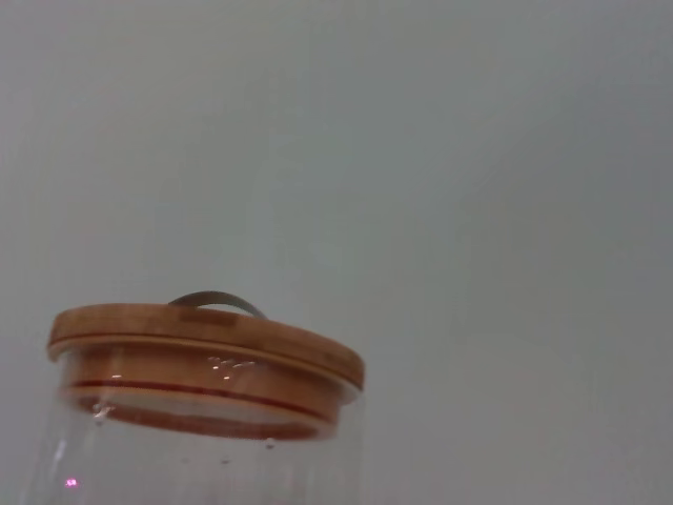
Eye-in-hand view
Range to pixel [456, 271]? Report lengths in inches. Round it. Estimated at 18 in.
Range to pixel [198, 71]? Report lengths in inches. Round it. Estimated at 21 in.
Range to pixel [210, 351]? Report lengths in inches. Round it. Estimated at 10 in.
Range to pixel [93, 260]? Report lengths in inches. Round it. Estimated at 18 in.
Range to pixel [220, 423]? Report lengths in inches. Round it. Estimated at 13 in.
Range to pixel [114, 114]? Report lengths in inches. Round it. Estimated at 20 in.
